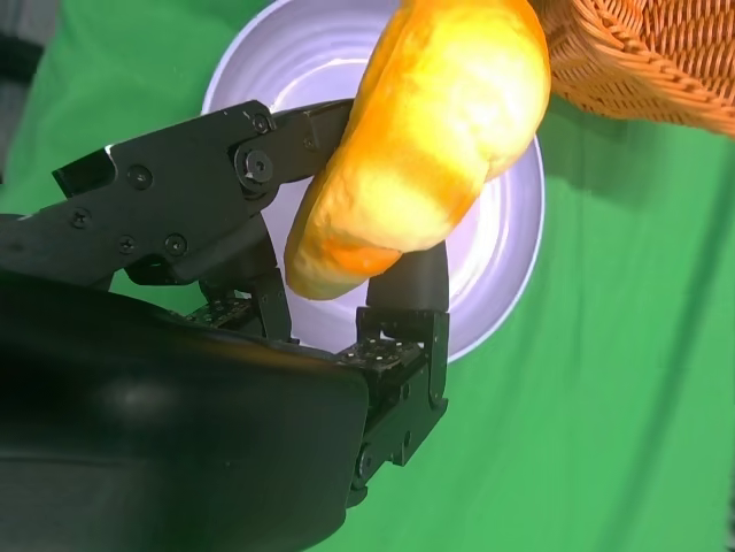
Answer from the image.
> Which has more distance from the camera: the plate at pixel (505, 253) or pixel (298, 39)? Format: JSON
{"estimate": "plate at pixel (505, 253)"}
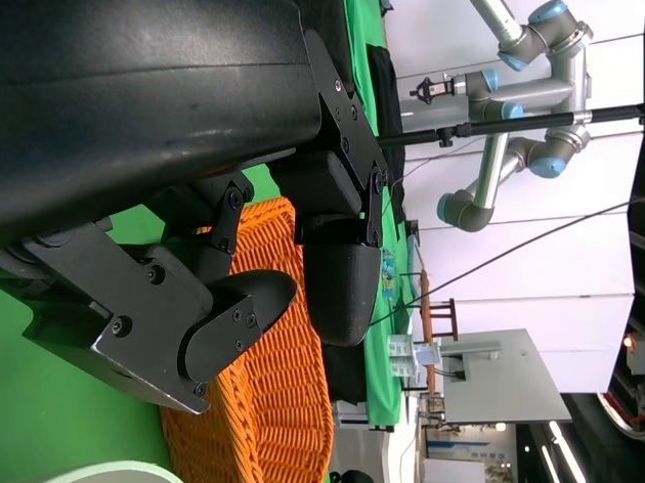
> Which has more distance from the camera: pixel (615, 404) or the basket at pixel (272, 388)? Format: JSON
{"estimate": "pixel (615, 404)"}
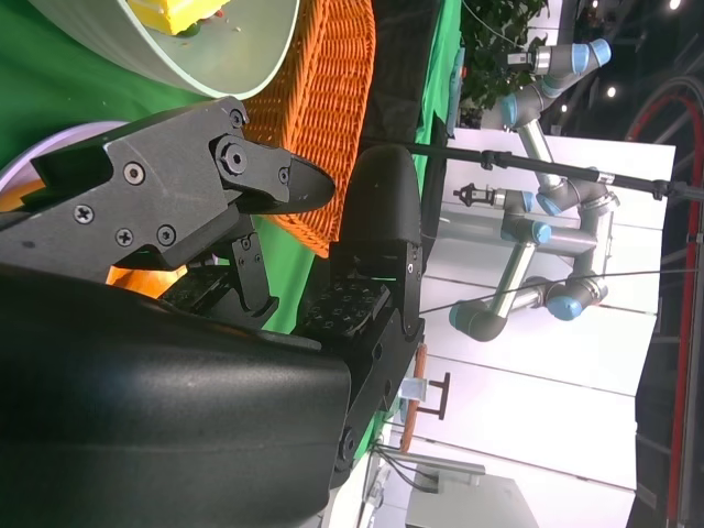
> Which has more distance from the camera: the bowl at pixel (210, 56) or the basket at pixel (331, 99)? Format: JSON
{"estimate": "basket"}
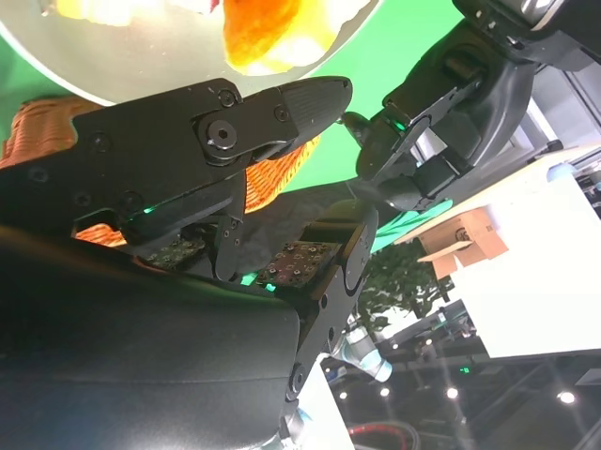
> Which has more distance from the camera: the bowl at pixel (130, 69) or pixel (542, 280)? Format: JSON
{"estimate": "pixel (542, 280)"}
